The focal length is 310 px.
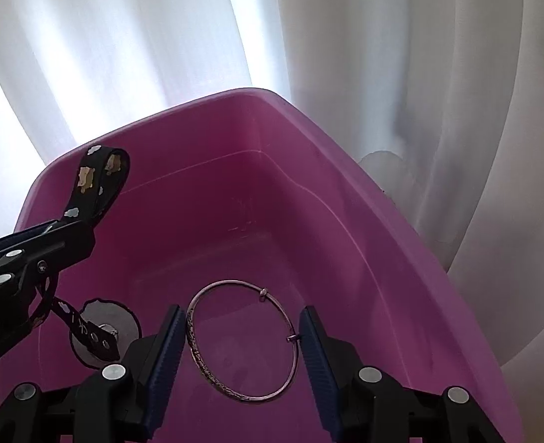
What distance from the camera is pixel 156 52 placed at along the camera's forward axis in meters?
0.23

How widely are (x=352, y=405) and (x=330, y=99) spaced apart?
25.5 centimetres

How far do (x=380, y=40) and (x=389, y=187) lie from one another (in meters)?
0.20

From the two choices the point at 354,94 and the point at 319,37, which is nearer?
the point at 319,37

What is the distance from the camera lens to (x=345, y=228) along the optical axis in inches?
7.75

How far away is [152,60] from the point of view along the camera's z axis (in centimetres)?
24.4

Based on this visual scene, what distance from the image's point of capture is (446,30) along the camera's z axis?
8.24 inches

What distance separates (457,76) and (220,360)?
1.160 feet

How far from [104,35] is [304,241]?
0.882ft

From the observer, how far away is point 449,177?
0.28 metres

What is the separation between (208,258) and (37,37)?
1.001ft

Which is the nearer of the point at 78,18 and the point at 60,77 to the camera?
the point at 78,18

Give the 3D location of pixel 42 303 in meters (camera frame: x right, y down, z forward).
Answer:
(-0.110, 0.039, 0.114)

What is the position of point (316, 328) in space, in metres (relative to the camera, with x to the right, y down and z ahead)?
(0.016, 0.036, 0.100)

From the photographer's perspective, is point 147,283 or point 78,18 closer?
point 78,18

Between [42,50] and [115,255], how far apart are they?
0.773 feet

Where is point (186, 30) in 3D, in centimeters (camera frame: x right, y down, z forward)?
(-6.8, -16.6, 22.1)

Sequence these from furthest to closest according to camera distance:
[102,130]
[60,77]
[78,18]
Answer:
1. [102,130]
2. [60,77]
3. [78,18]

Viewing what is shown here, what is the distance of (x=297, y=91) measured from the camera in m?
0.28

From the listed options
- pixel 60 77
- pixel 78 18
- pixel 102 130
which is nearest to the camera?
pixel 78 18

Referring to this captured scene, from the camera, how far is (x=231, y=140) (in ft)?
0.92

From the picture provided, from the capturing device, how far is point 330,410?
70 mm

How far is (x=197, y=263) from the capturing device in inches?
13.43
